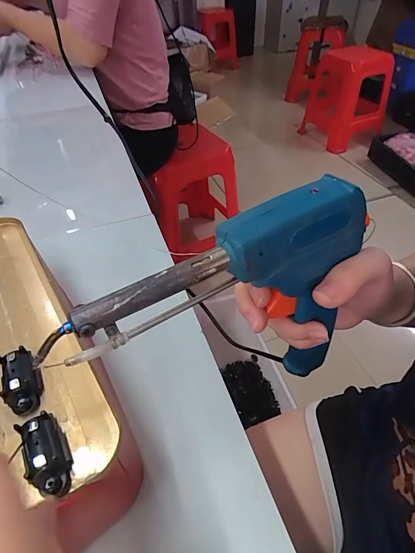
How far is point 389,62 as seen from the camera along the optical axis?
182.5 cm

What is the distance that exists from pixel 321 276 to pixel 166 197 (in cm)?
95.4

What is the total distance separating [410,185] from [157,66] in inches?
52.19

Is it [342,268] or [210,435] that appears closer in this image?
[342,268]

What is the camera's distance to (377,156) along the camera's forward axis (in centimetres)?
176.9

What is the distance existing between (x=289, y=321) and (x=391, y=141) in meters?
1.959

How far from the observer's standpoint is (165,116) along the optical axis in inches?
38.47

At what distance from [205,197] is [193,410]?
4.564ft

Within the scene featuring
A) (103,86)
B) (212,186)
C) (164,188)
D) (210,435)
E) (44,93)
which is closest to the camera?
(210,435)

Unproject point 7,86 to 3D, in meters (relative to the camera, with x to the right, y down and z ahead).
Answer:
(-0.457, -0.434, 0.792)

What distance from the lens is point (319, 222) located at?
0.179 meters

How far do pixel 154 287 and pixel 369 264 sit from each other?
0.126 metres

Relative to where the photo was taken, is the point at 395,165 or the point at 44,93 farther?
the point at 395,165

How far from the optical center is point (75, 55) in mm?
739

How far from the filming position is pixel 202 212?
1.640m

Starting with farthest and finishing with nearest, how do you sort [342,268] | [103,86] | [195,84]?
[195,84]
[103,86]
[342,268]

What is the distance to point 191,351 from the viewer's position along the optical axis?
24.7cm

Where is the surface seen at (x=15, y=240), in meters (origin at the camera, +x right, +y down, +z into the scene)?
(-0.154, -0.029, 0.278)

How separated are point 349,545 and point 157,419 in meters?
0.256

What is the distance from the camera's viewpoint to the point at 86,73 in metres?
0.781

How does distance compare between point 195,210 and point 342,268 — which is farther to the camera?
point 195,210

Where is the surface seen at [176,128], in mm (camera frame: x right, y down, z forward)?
(-94, -448, 1044)

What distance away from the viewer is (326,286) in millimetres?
198
